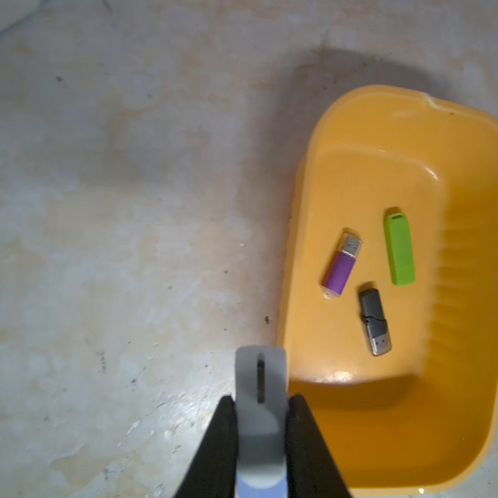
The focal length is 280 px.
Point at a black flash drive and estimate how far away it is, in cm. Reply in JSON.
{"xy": [374, 322], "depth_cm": 23.8}
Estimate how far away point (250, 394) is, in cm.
8.2
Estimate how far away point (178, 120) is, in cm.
21.3
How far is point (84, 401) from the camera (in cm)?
21.0
